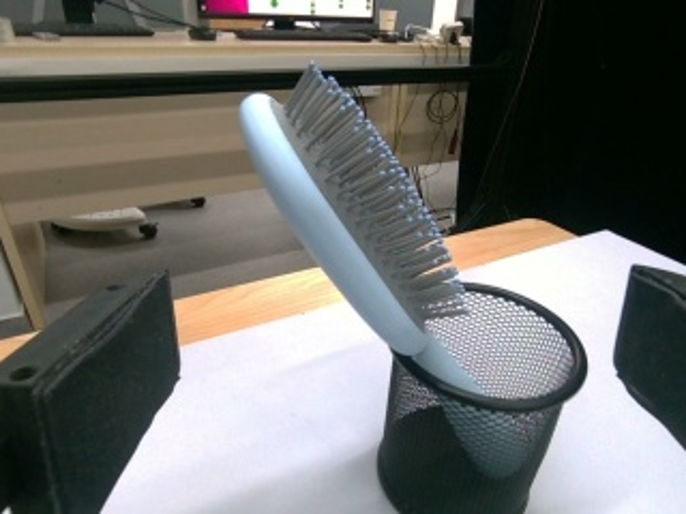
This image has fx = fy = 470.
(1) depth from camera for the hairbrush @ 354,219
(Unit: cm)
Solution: 15.1
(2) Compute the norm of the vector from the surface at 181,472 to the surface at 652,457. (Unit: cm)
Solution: 27.3
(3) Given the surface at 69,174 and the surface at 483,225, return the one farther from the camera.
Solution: surface at 483,225
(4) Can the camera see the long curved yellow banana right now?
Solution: no
